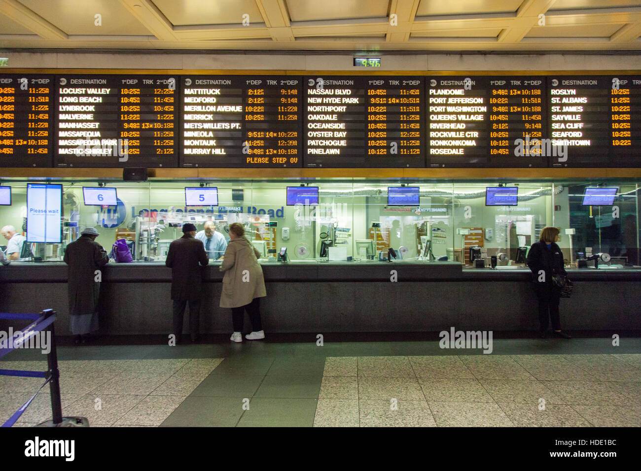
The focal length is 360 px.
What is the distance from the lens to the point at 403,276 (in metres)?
5.56

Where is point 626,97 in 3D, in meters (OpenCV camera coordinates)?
(4.65, -2.09, 5.43)

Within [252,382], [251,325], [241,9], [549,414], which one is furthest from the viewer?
[251,325]

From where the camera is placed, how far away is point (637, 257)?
636 centimetres

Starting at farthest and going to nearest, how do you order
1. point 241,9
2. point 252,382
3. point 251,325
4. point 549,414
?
point 251,325, point 241,9, point 252,382, point 549,414

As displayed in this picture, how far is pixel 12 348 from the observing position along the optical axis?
2184mm

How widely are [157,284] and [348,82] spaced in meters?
4.31

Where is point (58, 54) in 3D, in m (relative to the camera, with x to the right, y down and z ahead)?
(-4.09, -2.83, 5.57)

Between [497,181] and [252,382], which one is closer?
[252,382]

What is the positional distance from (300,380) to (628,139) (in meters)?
5.95

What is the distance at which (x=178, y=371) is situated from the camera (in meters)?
4.16

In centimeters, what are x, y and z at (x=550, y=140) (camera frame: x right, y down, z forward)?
(347, -144, 540)

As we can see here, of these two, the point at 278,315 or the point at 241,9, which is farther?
the point at 278,315

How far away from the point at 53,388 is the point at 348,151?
4370 mm

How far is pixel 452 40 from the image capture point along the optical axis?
5297mm

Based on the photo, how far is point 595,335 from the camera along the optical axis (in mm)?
5367

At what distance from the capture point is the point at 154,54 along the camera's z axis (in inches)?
221

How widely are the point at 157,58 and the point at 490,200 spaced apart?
595 centimetres

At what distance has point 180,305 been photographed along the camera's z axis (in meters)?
5.26

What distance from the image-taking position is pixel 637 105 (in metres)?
5.42

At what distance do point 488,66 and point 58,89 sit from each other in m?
6.60

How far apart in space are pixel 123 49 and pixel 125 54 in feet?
0.25

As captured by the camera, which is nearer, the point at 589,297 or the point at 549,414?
the point at 549,414
